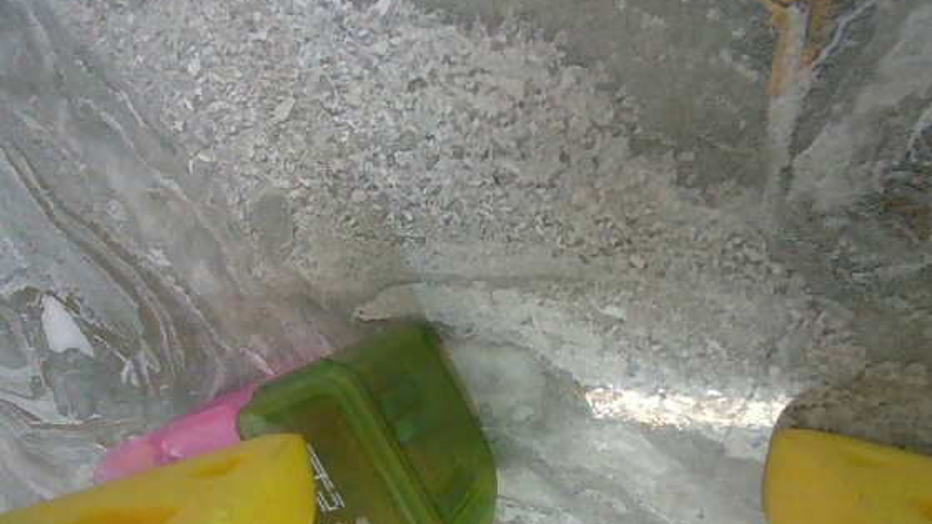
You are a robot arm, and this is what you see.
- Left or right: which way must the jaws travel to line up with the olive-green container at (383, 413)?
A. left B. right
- A.
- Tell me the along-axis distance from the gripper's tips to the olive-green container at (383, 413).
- 0.6cm
